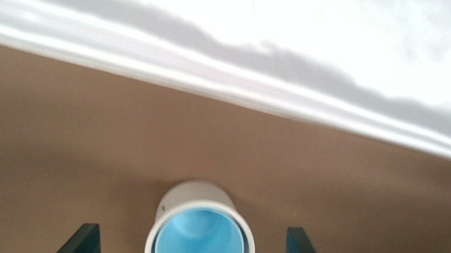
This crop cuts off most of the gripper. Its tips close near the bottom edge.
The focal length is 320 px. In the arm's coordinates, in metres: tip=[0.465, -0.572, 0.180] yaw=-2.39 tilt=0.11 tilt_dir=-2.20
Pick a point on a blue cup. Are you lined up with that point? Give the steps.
Blue cup: pixel (199, 244)
Going straight down, the gripper lands at: (186, 168)
Gap right in the picture ≈ 0.012 m
Gap up in the picture ≈ -0.077 m
Picture right, in the arm's axes = (cos(yaw), sin(yaw)) = (cos(-2.39), sin(-2.39)) = (-0.731, -0.683)
Picture up, in the arm's axes = (-sin(yaw), cos(yaw)) = (0.683, -0.731)
Move = gap right × picture right + gap up × picture up = 0.012 × (-0.731, -0.683) + (-0.077) × (0.683, -0.731) = (-0.061, 0.048) m
Target = tip + move = (0.465, -0.572) + (-0.061, 0.048) = (0.404, -0.524) m
Length of the move = √((-0.061)² + 0.048²) = 0.078 m
Lined up (within 0.02 m)? 0.078 ≥ 0.02, so no
